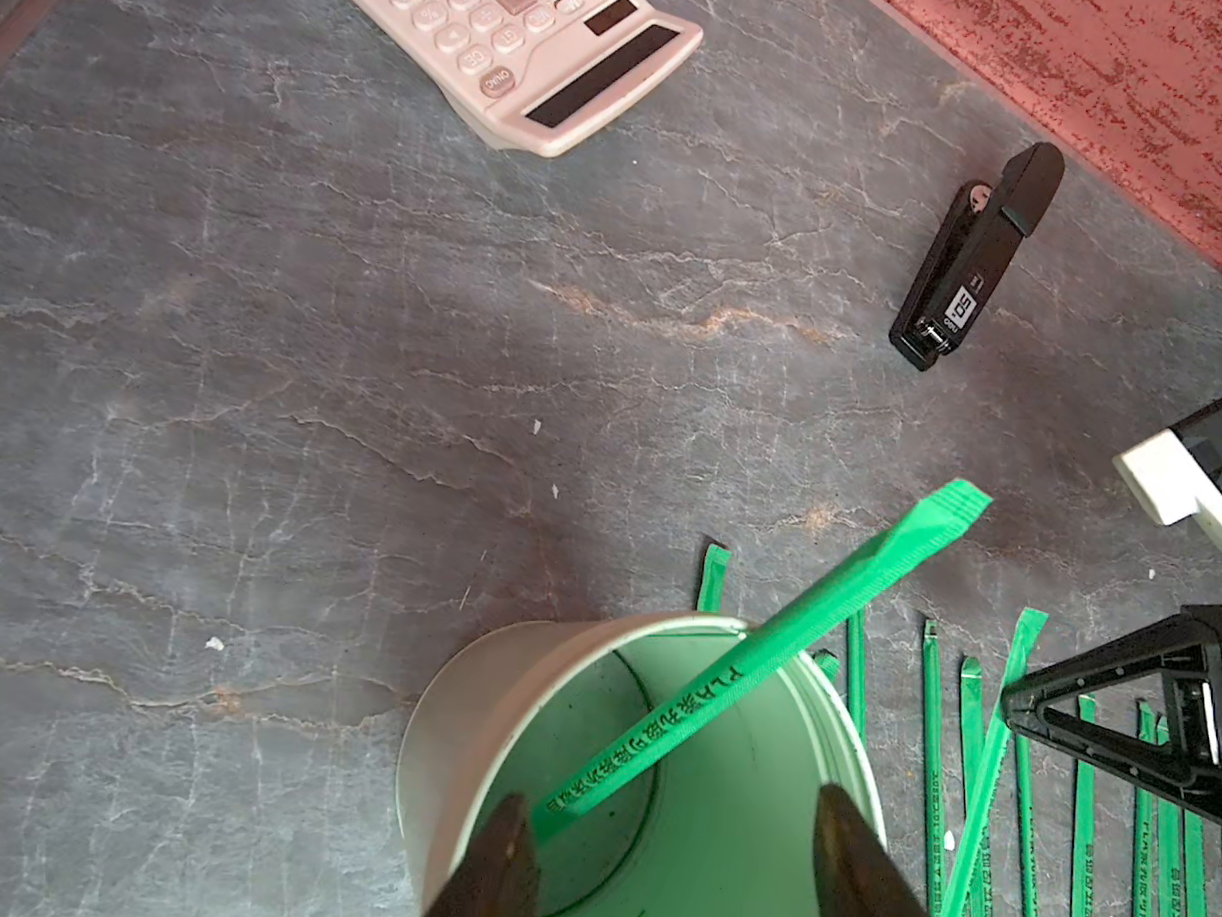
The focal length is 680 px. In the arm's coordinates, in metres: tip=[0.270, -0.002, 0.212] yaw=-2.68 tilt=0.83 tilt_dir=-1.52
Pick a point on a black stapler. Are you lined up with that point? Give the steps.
Black stapler: pixel (977, 261)
Spot straight below the gripper: (470, 707)
Gap right in the picture ~ 0.262 m
Gap up in the picture ~ 0.221 m
Picture right, in the arm's axes = (cos(yaw), sin(yaw)) = (cos(-2.68), sin(-2.68)) = (-0.895, -0.445)
Picture up, in the arm's axes = (-sin(yaw), cos(yaw)) = (0.445, -0.895)
Move = gap right * picture right + gap up * picture up = 0.262 * (-0.895, -0.445) + 0.221 * (0.445, -0.895) = (-0.136, -0.314) m
Goal = tip + move = (0.270, -0.002) + (-0.136, -0.314) = (0.134, -0.316) m
Distance to move = sqrt((-0.136)**2 + (-0.314)**2) = 0.342 m
Lined up (within 0.02 m)? 0.342 >= 0.02, so no
